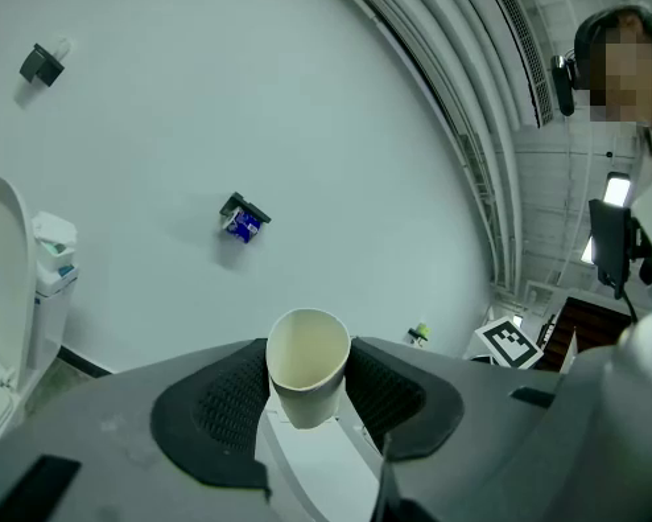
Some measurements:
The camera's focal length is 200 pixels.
Find the real distance, not the image one, between point (157, 311) and point (277, 226).
(1) 136 millimetres
(2) 292 millimetres
(3) 631 millimetres

3

Given 350 millimetres, is point (277, 226) nearer the camera than that?
(1) No
(2) Yes

1

Out of point (298, 87) and point (324, 291), which is closer in?
(1) point (324, 291)
(2) point (298, 87)

2

Pick the nearer of point (438, 136) and point (157, 311).
(1) point (157, 311)
(2) point (438, 136)

1

In this image, is point (147, 270) over 1000 millimetres away from the camera?
(1) Yes
(2) No

2

